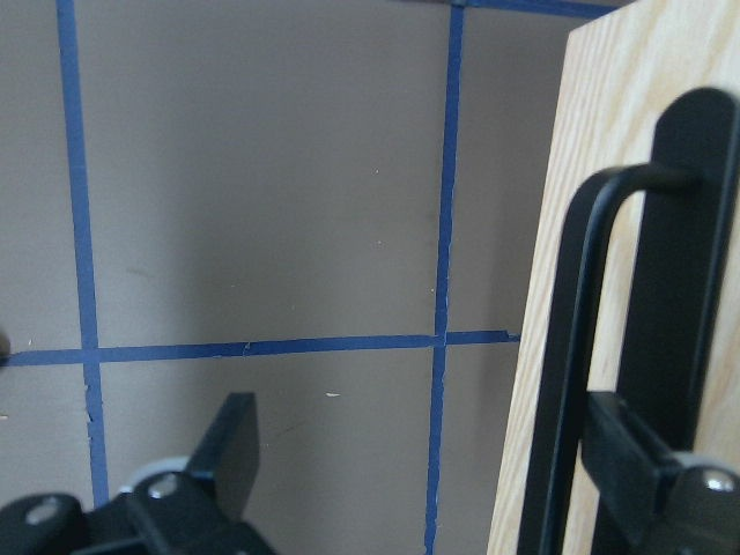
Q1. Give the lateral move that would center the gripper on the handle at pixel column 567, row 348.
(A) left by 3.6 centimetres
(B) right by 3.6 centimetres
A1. B

